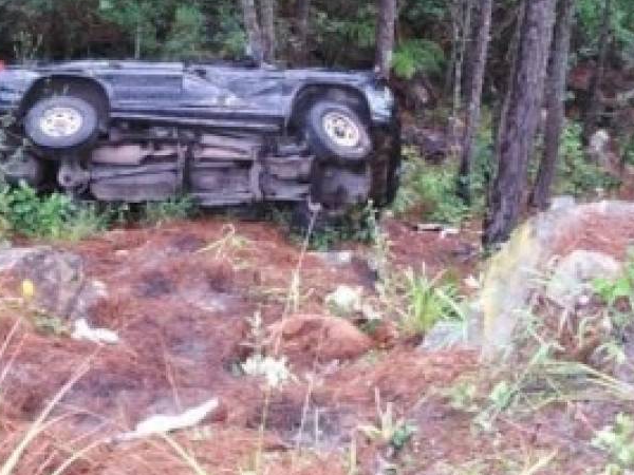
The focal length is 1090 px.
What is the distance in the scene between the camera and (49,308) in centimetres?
468

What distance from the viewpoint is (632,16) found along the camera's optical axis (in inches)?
725

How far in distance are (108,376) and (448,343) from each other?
1357mm

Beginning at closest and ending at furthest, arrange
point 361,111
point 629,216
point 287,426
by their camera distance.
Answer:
point 287,426 < point 629,216 < point 361,111

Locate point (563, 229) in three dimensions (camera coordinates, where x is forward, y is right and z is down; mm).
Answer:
(4431, 979, -36)

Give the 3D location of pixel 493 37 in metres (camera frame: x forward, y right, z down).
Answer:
(18.49, 2.99, -3.39)

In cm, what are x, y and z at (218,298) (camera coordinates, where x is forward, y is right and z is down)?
(556, -50, 31)

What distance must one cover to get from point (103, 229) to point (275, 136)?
1.46 metres

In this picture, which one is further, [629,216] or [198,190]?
[198,190]

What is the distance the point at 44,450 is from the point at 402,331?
7.29 feet

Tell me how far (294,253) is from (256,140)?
1439 millimetres

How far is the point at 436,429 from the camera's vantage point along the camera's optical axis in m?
3.50

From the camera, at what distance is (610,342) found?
3662 millimetres

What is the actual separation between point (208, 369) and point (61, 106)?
3.99 m

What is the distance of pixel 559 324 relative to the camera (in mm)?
3799

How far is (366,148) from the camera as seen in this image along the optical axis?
26.9ft

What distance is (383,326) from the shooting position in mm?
5157

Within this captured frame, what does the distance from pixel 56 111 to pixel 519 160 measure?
358 centimetres

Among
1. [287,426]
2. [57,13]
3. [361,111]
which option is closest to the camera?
[287,426]

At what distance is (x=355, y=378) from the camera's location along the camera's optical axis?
4178 mm

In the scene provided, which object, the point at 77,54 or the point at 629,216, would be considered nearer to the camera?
the point at 629,216

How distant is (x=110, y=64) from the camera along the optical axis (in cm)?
822

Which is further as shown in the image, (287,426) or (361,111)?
(361,111)
